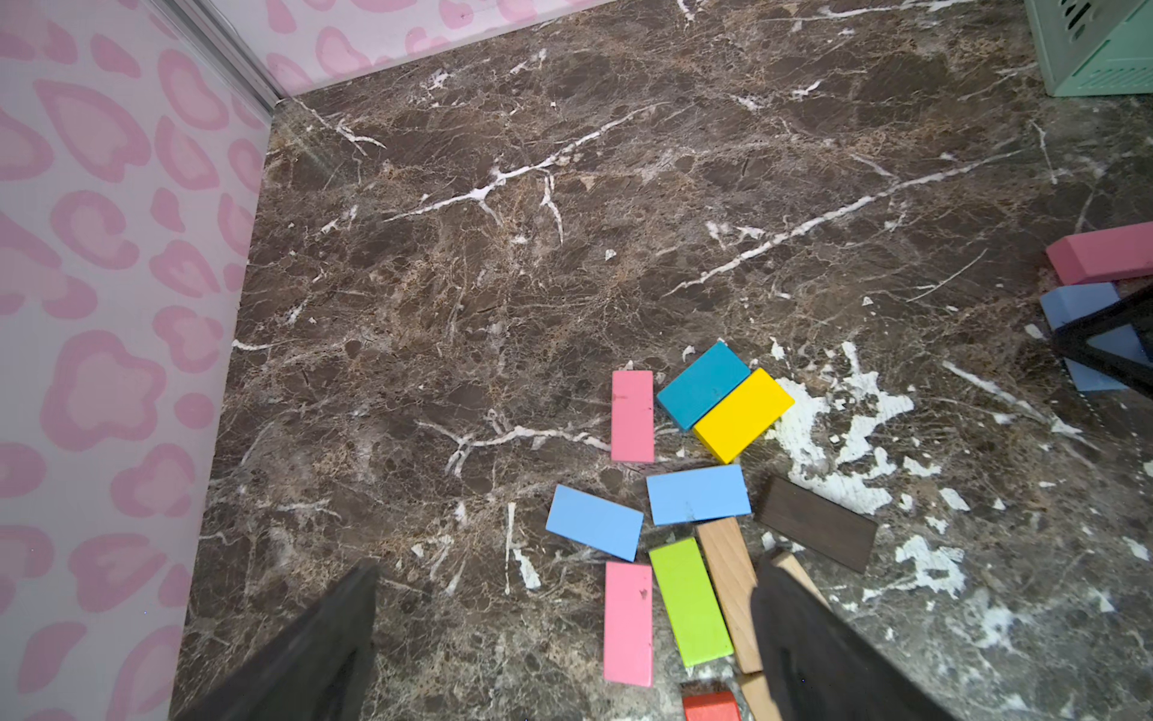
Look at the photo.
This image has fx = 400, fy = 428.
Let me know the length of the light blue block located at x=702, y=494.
The estimate for the length of the light blue block located at x=702, y=494 is 2.4 inches.

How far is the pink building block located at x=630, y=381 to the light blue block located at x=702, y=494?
Straight-line distance, the pink building block located at x=630, y=381 to the light blue block located at x=702, y=494: 3.3 inches.

